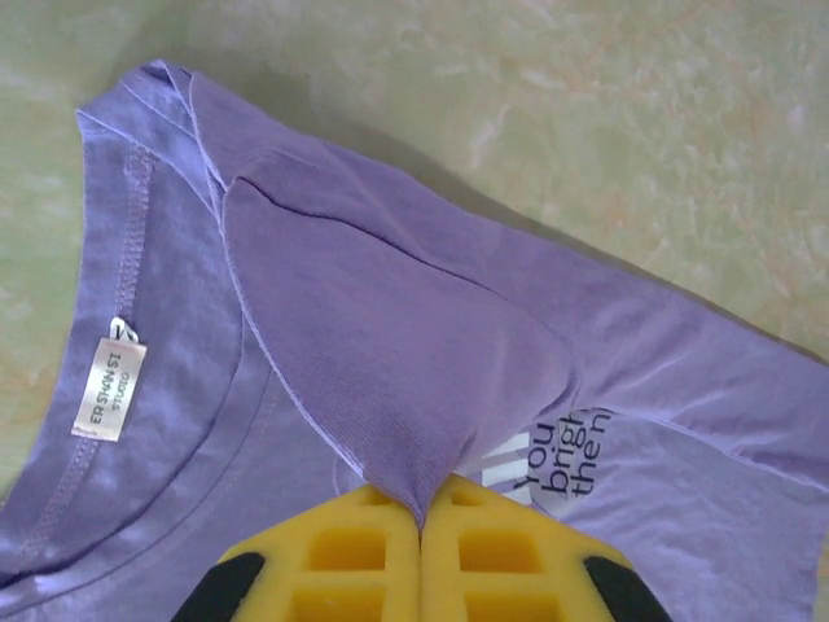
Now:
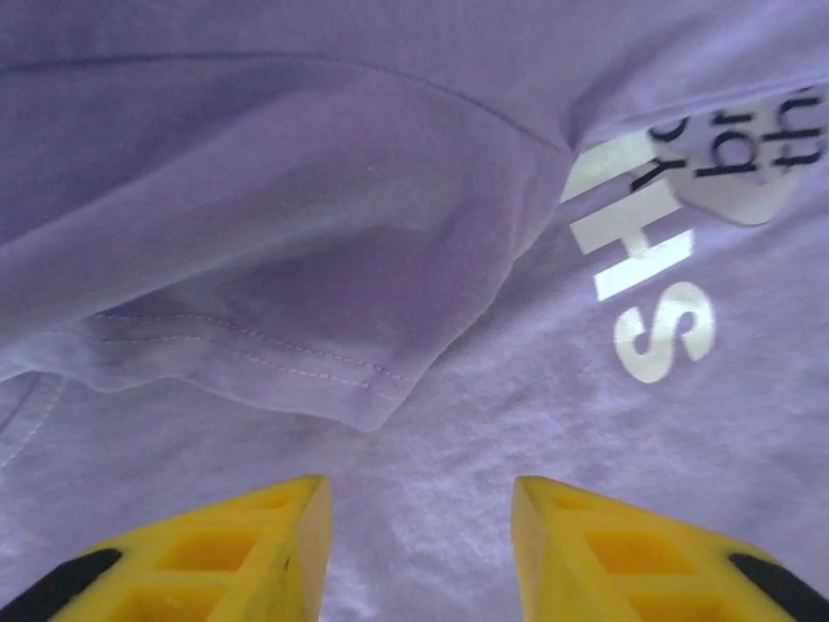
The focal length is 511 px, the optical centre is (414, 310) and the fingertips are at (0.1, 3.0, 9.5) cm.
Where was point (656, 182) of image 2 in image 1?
[524, 487]
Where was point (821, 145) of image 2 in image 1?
[592, 487]
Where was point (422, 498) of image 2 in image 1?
out of view
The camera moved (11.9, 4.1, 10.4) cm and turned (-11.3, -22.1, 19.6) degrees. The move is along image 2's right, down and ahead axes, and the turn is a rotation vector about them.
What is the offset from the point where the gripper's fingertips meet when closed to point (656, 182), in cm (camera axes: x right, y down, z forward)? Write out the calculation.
Same point in image 1: (524, 487)
Lens distortion: small
With the camera's turn undone = (524, 487) rotated by (11.3, 22.1, -19.6) degrees = (796, 314)
Parallax in x = 796 - 656 = 140 px
Pixels from centre = 796 - 414 = 382 px
Depth = (focal length × move right - pixels from centre × move ahead) / parallax = (511 × 11.9 - 382 × 10.4) / 140 = (6080.9 - 3972.8) / 140 = 2108.1 / 140 = 15.1 cm
Right of the camera = (x - centre x) × depth / focal length = (656 - 414) × 15.1 / 511 = 7.2 cm
Down from the camera = (y - centre y) × depth / focal length = (182 - 310) × 15.1 / 511 = -3.8 cm
From the fingertips = (right, down, depth) - fingertips = (7.2, -3.8, 15.1) - (0.1, 3.0, 9.5) = (7.1, -6.8, 5.6) cm
Between the fingers? no
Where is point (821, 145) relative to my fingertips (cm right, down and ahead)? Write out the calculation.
Same point in image 1: (592, 487)
Lens distortion: small
With the camera's turn undone = (592, 487) rotated by (11.3, 22.1, -19.6) degrees = (894, 290)
Parallax in y = 290 - 145 = 145 px
Pixels from centre = 290 - 310 = -20 px
Depth = (focal length × move down - pixels from centre × move ahead) / parallax = (511 × 4.1 - (-20) × 10.4) / 145 = (2095.1 - (-208)) / 145 = 2303.1 / 145 = 15.9 cm
Right of the camera ≈ 12.8 cm
Down from the camera ≈ -5.2 cm
From the fingertips = (right, down, depth) - fingertips = (12.8, -5.2, 15.9) - (0.1, 3.0, 9.5) = (12.7, -8.2, 6.4) cm
Between the fingers? no
